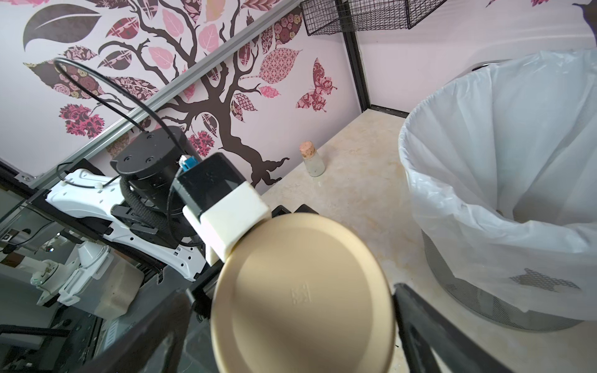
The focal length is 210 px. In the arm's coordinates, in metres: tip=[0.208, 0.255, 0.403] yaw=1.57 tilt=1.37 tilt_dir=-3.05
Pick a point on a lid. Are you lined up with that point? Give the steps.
Lid: at (303, 291)
Where the gripper would land, going straight down: (292, 298)
Offset right in the image ≈ 0.007 m
Offset up in the image ≈ 0.002 m
Image right, in the arm's axes = (cos(yaw), sin(yaw)) = (cos(1.57), sin(1.57)) = (0.001, 1.000)
Image up, in the arm's axes = (-sin(yaw), cos(yaw)) = (-1.000, 0.001)
Move = offset right × image right + offset up × image up = 0.007 × (0.001, 1.000) + 0.002 × (-1.000, 0.001) = (-0.002, 0.007) m
New position = tip + move = (0.208, 0.255) + (-0.002, 0.007) = (0.206, 0.262) m
Distance to move = √((-0.002)² + 0.007²) = 0.007 m
Lined up (within 0.02 m)? 0.007 < 0.02, so yes
